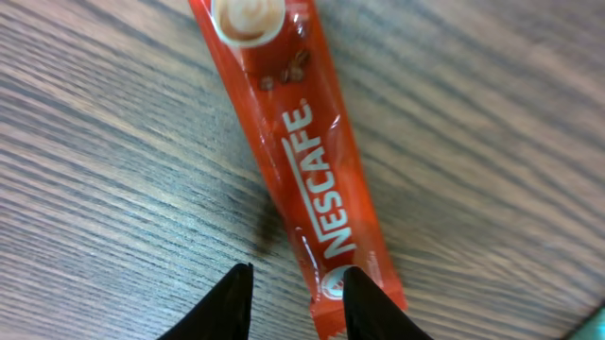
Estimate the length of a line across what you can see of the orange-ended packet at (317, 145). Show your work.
Actual size ≈ 2.9 cm
Edge pixels: (260, 168), (351, 133)
Apparent size = √((351 - 260)² + (168 - 133)²) = 97 px
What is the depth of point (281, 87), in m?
0.081
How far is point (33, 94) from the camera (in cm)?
8.7
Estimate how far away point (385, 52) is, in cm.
8.6
